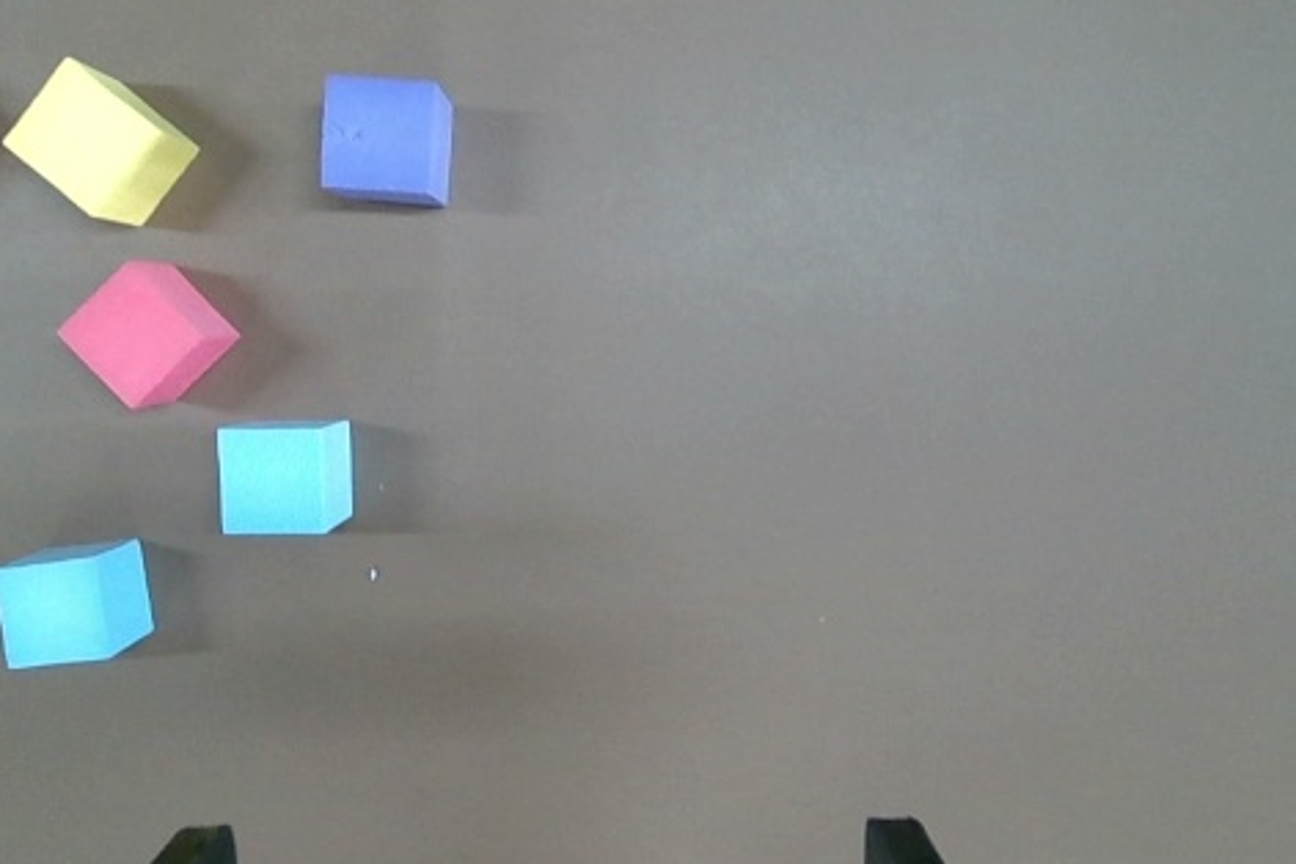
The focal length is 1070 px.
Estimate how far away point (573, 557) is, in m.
0.66
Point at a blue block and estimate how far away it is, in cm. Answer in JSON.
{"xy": [75, 601], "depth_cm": 59.0}
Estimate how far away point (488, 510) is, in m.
0.66
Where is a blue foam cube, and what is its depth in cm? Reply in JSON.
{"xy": [386, 125], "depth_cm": 57.3}
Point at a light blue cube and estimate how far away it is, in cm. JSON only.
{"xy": [282, 469], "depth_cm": 59.2}
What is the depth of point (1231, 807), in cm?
67.2
